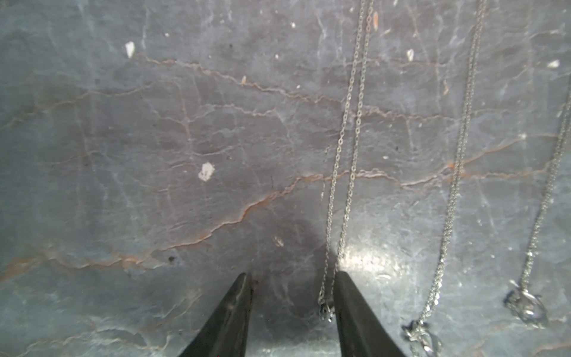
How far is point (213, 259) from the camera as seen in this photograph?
0.312ft

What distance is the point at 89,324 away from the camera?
95mm

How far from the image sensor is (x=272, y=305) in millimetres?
98

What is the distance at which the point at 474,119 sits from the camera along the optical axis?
0.096 m

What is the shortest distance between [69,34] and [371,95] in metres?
0.134

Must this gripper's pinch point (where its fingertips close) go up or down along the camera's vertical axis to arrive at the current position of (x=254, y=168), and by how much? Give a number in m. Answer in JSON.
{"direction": "up", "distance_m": 0.053}

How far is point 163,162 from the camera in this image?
3.57 inches

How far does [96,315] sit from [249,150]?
0.103 m

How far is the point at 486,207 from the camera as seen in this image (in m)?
0.099

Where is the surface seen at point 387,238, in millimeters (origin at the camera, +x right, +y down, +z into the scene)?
(49, 30, 98)

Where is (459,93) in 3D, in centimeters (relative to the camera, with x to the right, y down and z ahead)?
(8.1, -3.5, 9.4)

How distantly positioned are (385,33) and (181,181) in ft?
0.370

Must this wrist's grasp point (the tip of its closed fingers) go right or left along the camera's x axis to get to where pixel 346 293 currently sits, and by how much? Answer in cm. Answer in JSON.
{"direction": "right", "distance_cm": 2.3}

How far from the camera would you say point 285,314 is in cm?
9.9

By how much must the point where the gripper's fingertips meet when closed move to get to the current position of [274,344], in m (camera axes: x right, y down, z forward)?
(-0.007, 0.029, 0.004)

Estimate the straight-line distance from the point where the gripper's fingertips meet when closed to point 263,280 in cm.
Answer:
1.2

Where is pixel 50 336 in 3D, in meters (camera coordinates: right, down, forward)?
(-0.112, 0.072, 0.094)

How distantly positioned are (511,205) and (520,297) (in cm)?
4.7

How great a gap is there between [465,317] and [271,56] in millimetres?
156

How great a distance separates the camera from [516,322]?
0.105 m

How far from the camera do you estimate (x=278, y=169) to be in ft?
0.306

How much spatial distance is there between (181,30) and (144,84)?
0.090 feet
